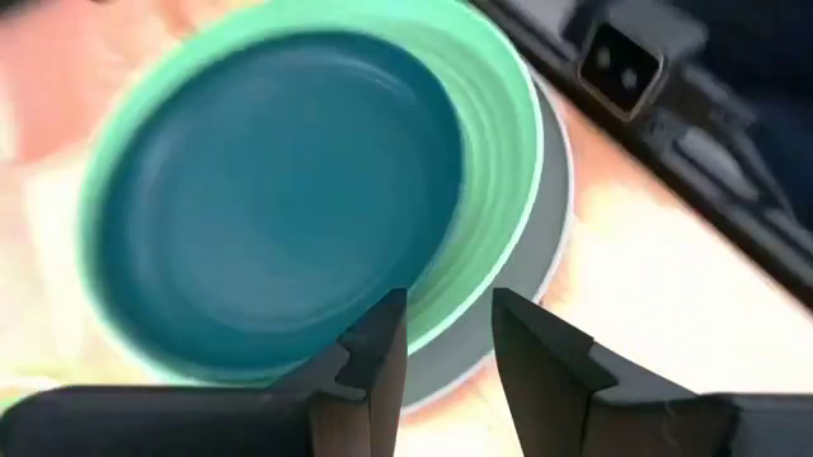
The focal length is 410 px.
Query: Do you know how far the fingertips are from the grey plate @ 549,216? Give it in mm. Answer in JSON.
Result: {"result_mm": 115}
